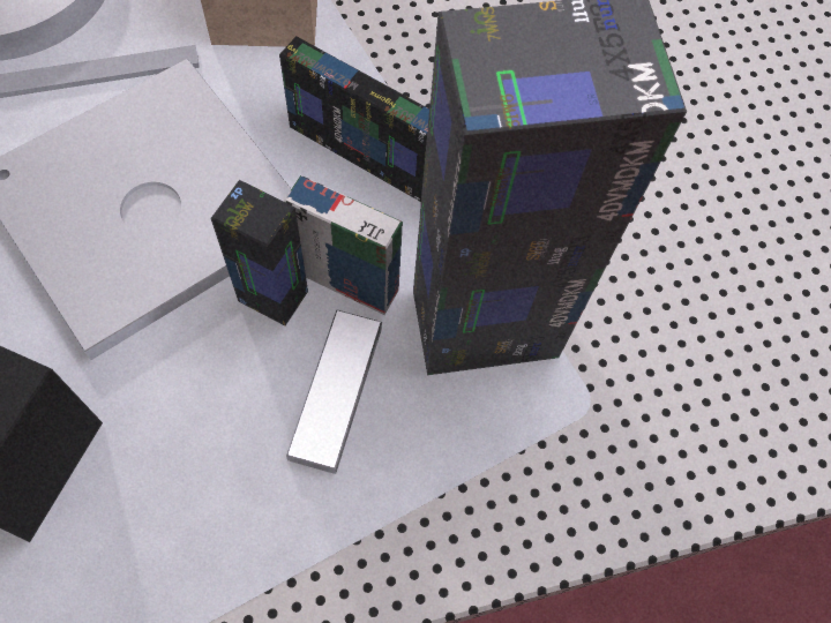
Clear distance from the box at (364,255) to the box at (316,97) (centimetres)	4.9 centimetres
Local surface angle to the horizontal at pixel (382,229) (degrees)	0 deg
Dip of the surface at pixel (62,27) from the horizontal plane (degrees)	88 deg
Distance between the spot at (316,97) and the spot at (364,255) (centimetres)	9.8 centimetres
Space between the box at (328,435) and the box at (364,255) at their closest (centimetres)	0.7 centimetres
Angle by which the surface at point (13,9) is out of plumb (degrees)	90 deg
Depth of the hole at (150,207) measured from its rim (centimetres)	0.3 centimetres
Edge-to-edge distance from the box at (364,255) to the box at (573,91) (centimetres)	0.7 centimetres
